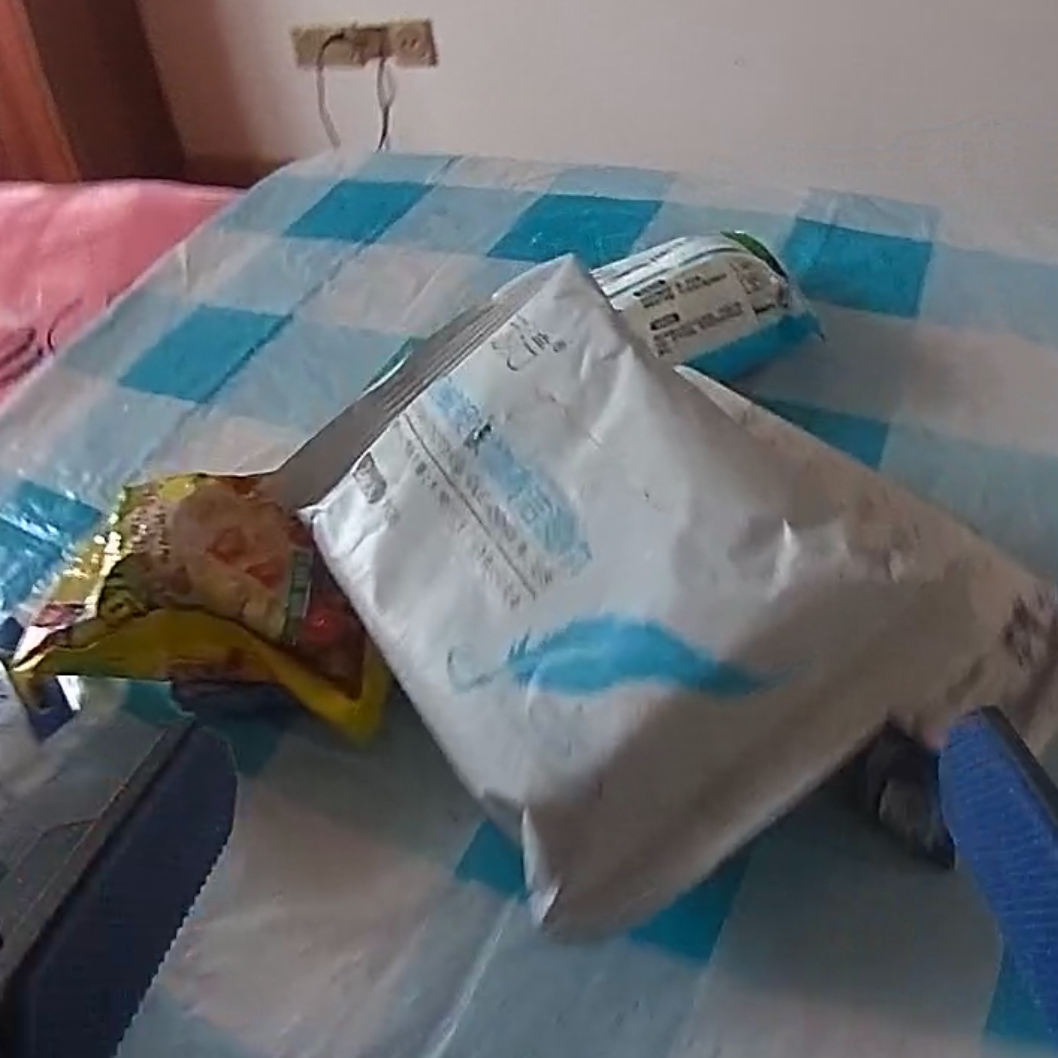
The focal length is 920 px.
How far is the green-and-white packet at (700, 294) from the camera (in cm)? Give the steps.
Real span ≈ 5.0 cm
Edges: (670, 239), (745, 374)
Span in the image = √((745 - 670)² + (374 - 239)²) = 154 px
Depth = focal length · real span / span in the image = 920 · 5.0 / 154 = 29.9 cm
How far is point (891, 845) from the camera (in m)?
0.176
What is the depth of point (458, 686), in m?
0.172
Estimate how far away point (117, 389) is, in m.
0.332
